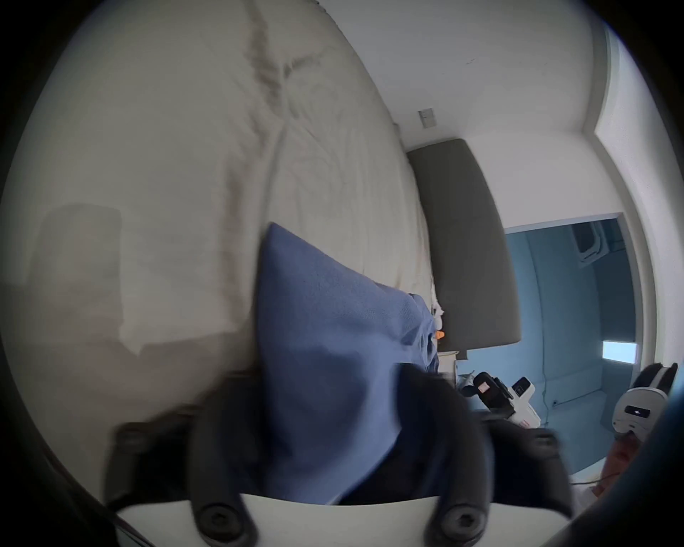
From this vantage point, how far off is point x=510, y=261? I need it in meters. Roughly is fine. Tell me briefly.
Roughly 0.88 m.
From this vantage point, how far off is point x=487, y=278? I need it in meters. Roughly is fine. Tell me briefly.
Roughly 0.93 m.
From this vantage point, how far off is point x=349, y=229? I need it in meters. Roughly is fine. Tell me briefly.
Roughly 0.20 m.
From this vantage point, how far off is point x=273, y=321? I need it in meters. Roughly is fine. Tell me briefly.
Roughly 0.09 m.
From this vantage point, how far off is point x=184, y=393? I need it in meters. Roughly is fine. Tell me briefly.
Roughly 0.05 m.
From this vantage point, how far off is point x=438, y=223? I need it in meters. Roughly is fine. Tell me briefly.
Roughly 1.15 m.
